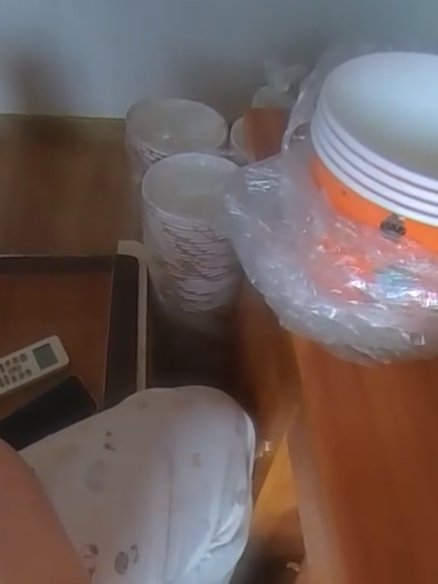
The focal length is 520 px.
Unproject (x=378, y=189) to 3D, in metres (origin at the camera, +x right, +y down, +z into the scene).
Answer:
(0.090, -0.058, 0.294)

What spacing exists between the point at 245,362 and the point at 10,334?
0.423m

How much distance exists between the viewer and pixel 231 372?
100.2cm

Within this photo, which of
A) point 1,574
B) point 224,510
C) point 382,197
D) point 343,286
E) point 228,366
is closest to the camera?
point 1,574

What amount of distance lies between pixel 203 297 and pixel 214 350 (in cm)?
16.1

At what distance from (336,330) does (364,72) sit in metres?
0.181

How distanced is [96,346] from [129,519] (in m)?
0.310

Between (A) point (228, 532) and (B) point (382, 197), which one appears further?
(A) point (228, 532)

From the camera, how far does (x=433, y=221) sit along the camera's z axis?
0.957ft

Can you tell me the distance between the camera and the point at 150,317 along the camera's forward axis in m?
0.972

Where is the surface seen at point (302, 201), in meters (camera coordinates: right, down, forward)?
(0.058, -0.063, 0.358)

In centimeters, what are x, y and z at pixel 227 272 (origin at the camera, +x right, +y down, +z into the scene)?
(1.4, -3.2, 84.2)

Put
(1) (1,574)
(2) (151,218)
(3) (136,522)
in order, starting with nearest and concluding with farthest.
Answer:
(1) (1,574), (3) (136,522), (2) (151,218)

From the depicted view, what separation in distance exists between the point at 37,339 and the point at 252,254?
492mm

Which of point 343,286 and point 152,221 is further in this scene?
point 152,221

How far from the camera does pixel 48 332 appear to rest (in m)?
0.771

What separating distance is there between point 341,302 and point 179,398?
1.036 ft

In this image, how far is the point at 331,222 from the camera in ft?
1.042

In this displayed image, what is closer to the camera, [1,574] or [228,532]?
[1,574]

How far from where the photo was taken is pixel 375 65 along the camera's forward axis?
1.190 feet

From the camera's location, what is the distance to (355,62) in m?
0.353

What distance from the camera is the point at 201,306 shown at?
34.68 inches

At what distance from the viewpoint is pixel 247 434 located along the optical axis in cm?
60.9
